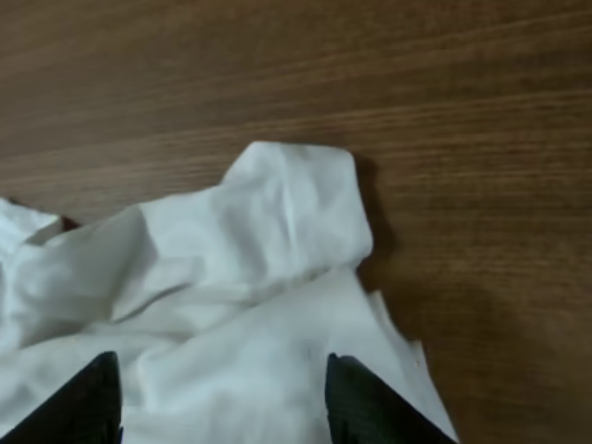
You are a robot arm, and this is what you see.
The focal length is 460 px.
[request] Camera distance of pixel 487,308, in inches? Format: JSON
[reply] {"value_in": 5.8}
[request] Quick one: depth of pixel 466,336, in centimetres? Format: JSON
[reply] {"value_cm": 14.7}
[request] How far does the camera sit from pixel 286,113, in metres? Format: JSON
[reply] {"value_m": 0.180}
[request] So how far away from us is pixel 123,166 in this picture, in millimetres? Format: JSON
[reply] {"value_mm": 204}
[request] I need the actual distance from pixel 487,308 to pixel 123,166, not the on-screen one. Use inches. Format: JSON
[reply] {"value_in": 6.2}
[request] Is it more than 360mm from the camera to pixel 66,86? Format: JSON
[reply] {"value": false}
